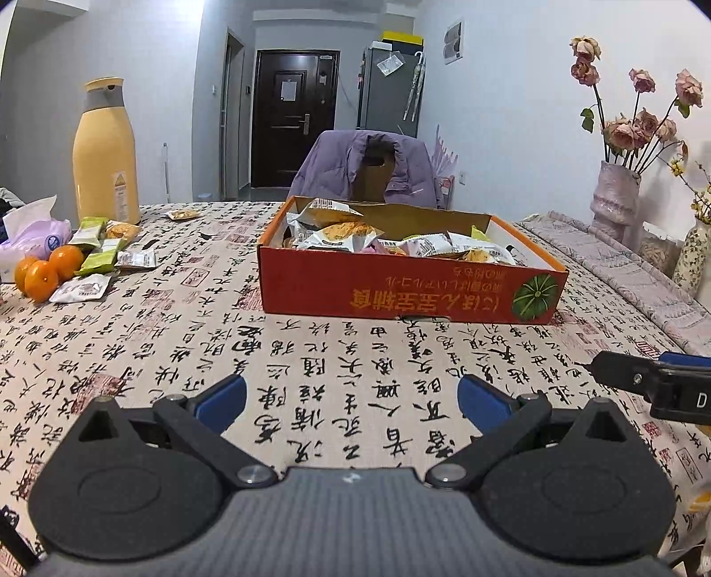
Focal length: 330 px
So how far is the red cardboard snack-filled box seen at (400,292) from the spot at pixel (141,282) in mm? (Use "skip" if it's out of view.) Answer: approximately 304 millimetres
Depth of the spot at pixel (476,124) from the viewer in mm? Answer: approximately 1661 millimetres
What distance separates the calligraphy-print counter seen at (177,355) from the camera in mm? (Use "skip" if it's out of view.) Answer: approximately 247 millimetres
